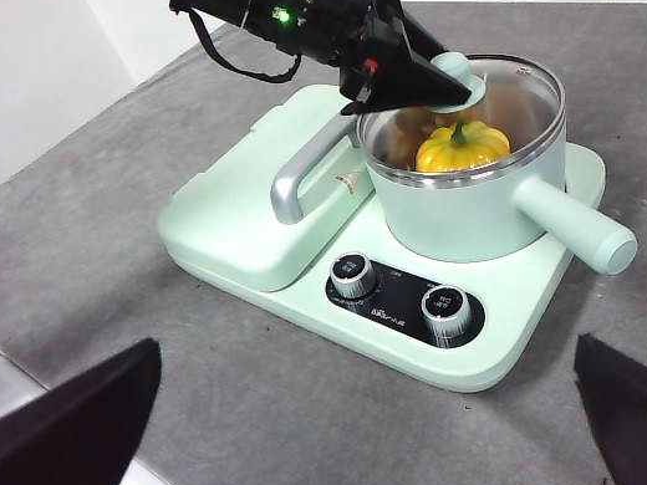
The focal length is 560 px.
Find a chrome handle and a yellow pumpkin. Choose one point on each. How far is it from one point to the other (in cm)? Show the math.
Chrome handle: pixel (341, 126), depth ≈ 48.9 cm
Yellow pumpkin: pixel (463, 144), depth ≈ 45.6 cm
Offset across the image ≈ 10.3 cm
Depth offset = 48.9 − 45.6 = 3.3 cm
Distance = √(offset across the image² + depth offset²) = √(10.3² + 3.3²) = 10.8 cm
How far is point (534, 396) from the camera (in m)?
0.402
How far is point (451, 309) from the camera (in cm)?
38.4
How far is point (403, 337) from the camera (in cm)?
39.9
